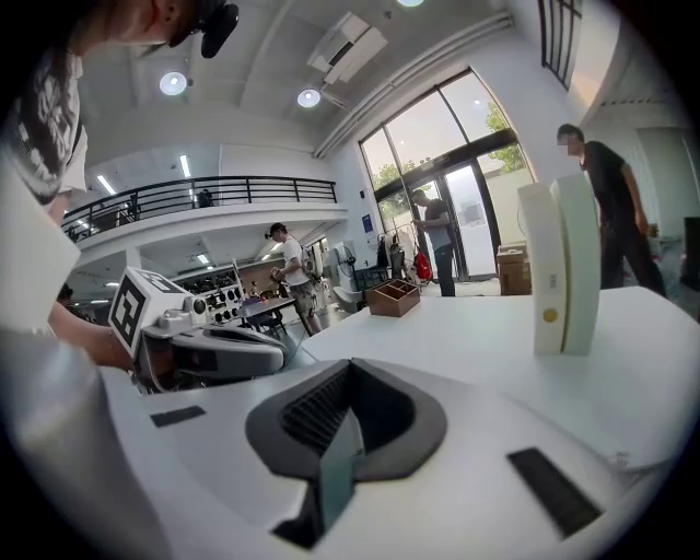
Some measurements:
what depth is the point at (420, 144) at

I'd estimate 116.2 inches.

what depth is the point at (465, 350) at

I'd estimate 12.5 inches.

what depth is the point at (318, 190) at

I'd estimate 178.7 inches.

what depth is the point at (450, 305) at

I'd estimate 23.4 inches.

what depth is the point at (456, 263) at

I'd estimate 123.0 inches.

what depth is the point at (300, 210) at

I'd estimate 155.3 inches.

